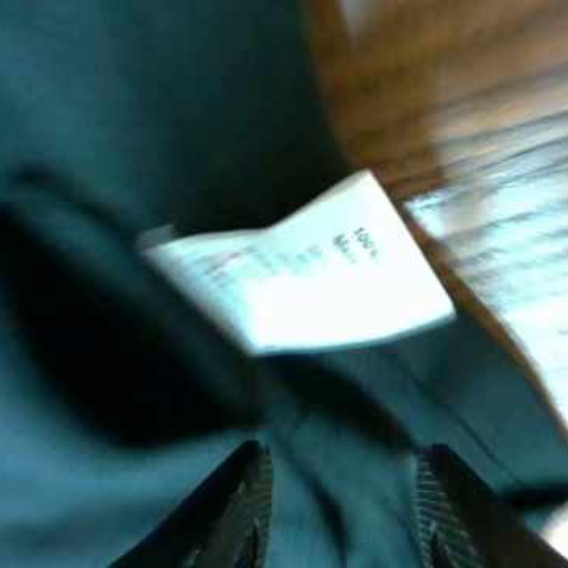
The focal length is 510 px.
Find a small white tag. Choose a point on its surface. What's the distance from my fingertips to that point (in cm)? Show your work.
Where the fingertips would meet: at (341, 469), depth ≈ 9.5 cm
Small white tag: at (317, 283), depth ≈ 8.4 cm
Forward = object depth - fingertip depth = 8.4 - 9.5 = -1.1 cm
Right of the fingertips ≈ -0.4 cm
Down from the fingertips ≈ -3.5 cm
Straight-line distance = √(forward² + right² + down²) = √((-1.1)² + (-0.4)² + (-3.5)²) = 3.7 cm
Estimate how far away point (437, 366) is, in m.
0.098
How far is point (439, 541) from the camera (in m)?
0.081
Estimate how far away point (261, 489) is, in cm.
9.1
